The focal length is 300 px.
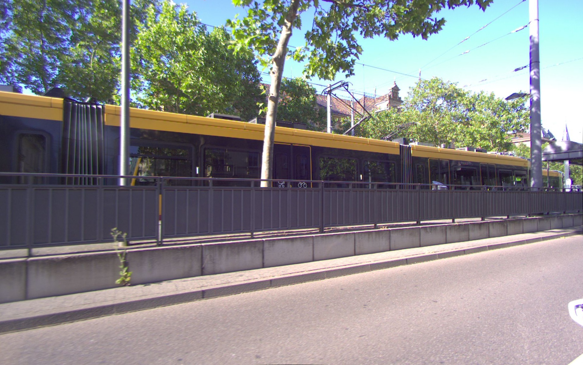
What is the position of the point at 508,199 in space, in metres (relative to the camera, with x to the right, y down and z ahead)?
(6.80, 0.44, 9.48)

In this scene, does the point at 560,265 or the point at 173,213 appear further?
the point at 560,265

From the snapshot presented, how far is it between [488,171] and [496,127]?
17645 mm

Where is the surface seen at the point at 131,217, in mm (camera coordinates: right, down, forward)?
(-2228, 426, 4096)

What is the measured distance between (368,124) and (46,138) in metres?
34.3

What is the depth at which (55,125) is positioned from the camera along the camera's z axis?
666 centimetres

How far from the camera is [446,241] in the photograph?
737cm

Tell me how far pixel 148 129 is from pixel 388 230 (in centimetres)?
628

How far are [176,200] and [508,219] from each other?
9567mm

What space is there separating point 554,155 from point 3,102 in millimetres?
19698

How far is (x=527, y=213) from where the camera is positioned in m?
10.0

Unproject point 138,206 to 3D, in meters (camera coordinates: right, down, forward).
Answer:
(-2.13, 0.29, 4.11)

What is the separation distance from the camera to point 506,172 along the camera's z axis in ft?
56.0

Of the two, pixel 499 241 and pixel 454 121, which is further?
pixel 454 121

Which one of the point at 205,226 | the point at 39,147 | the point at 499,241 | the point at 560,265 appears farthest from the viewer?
the point at 499,241

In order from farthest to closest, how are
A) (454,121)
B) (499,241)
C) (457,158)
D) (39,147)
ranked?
(454,121), (457,158), (499,241), (39,147)

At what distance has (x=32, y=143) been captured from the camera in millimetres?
6438

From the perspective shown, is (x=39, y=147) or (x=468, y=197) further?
(x=468, y=197)

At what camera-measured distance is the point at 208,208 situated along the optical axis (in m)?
4.62

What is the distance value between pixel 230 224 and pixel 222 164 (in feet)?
21.4

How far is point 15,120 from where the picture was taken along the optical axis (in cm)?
625

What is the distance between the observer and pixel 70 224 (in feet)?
12.3

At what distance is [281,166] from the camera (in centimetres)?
952
